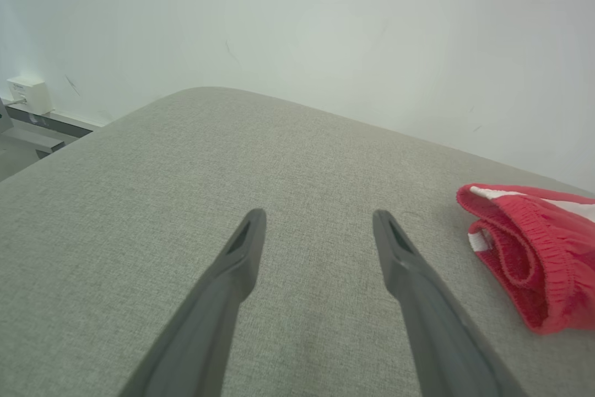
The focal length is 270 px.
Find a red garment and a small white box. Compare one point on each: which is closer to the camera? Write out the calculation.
Red garment: at (552, 239), depth ≈ 17.8 cm
Small white box: at (28, 89), depth ≈ 69.0 cm
Depths: 17.8 < 69.0
Closer: red garment
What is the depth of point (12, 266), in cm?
16.6
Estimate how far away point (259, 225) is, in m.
0.10
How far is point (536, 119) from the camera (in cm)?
55.8
